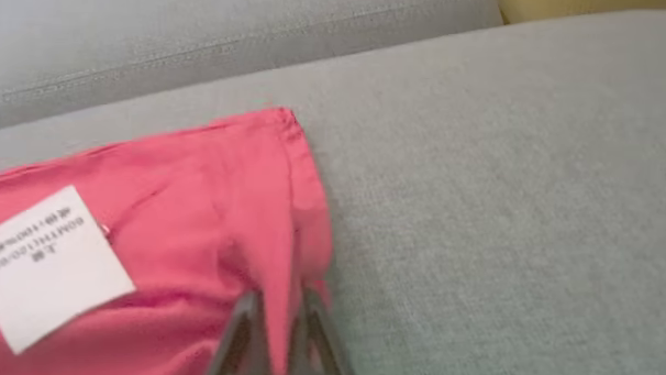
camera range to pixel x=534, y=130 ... 27.2 centimetres
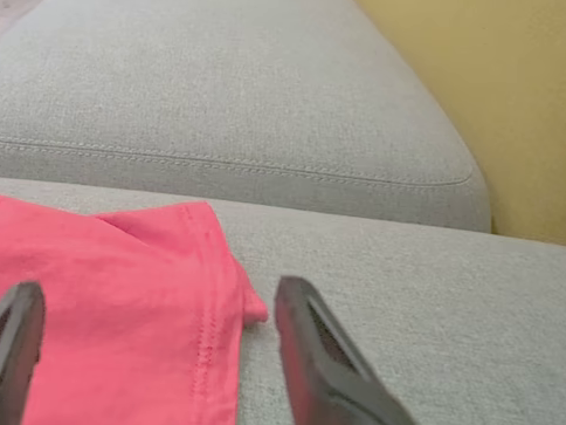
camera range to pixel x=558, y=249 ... 41.3 centimetres
